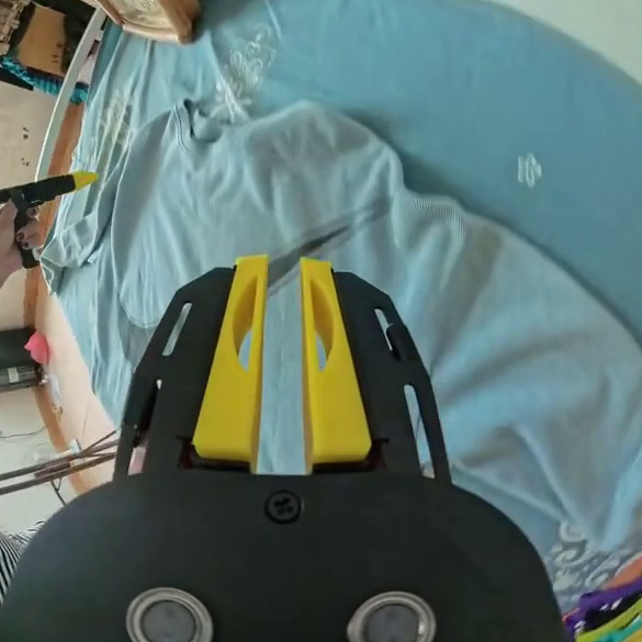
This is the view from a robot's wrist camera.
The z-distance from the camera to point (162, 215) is forty-eight centimetres.
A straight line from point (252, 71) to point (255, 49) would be four centimetres long.
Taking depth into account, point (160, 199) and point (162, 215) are three centimetres apart.
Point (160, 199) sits forty-seven centimetres from the camera.
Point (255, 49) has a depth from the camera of thirty-three centimetres.
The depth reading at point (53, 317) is two hundred fifty-six centimetres.
